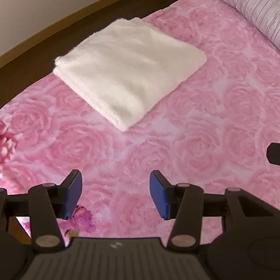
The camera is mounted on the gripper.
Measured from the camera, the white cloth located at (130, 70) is 48.6 cm away.
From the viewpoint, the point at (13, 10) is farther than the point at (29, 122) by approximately 51.7 cm.
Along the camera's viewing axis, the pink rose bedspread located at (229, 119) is 52.8 cm out.
